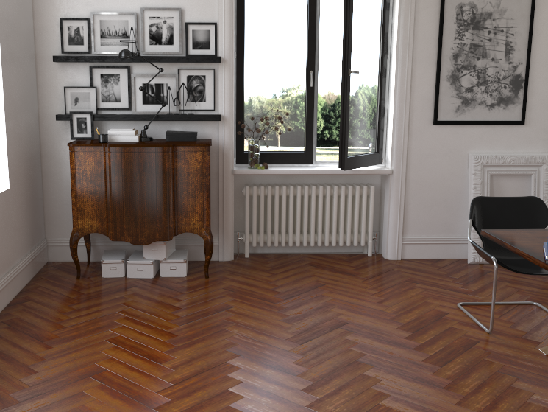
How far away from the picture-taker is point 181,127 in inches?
243

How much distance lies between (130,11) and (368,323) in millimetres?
3501

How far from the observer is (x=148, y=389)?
3.63 metres

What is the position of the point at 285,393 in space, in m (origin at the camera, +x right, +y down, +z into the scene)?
(0.06, 1.05, 3.63)

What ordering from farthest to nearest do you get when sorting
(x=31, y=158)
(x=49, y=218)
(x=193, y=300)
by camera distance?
(x=49, y=218) → (x=31, y=158) → (x=193, y=300)

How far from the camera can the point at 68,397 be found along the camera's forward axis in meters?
3.50

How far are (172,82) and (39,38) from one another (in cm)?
128

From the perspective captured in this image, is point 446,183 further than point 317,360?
Yes

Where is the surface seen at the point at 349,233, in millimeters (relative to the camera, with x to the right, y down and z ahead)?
(753, 275, 6628)

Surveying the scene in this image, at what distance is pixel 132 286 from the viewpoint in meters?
5.53

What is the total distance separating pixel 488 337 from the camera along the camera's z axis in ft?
14.9

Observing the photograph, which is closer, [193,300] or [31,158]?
[193,300]

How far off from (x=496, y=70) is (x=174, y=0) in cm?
310

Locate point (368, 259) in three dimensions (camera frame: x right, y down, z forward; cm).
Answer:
(95, 53, 660)

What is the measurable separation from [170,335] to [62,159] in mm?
2504

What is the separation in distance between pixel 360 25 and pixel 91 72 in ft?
8.21

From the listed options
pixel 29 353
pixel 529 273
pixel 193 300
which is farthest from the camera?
pixel 193 300

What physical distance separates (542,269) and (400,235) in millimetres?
1937

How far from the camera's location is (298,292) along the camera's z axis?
5452 millimetres

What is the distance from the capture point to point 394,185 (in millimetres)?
6446

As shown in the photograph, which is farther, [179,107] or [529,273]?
[179,107]

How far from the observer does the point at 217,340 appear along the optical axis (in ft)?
14.3

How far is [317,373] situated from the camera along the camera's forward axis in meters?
3.91
